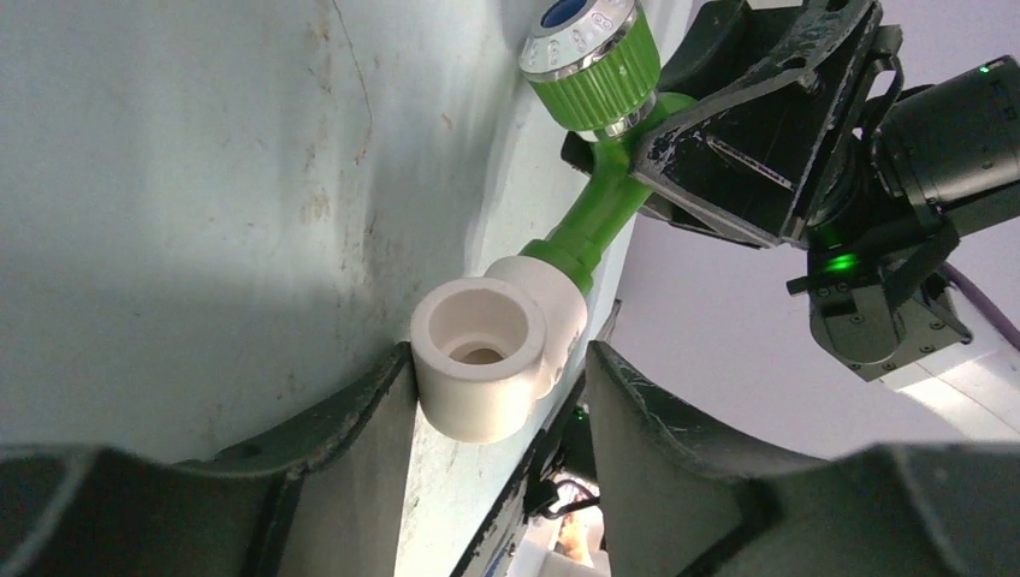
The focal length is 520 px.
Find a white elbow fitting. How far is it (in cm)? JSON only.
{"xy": [497, 323], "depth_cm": 14.8}
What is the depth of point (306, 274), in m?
0.101
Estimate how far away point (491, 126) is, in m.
0.163
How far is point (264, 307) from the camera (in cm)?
9.3
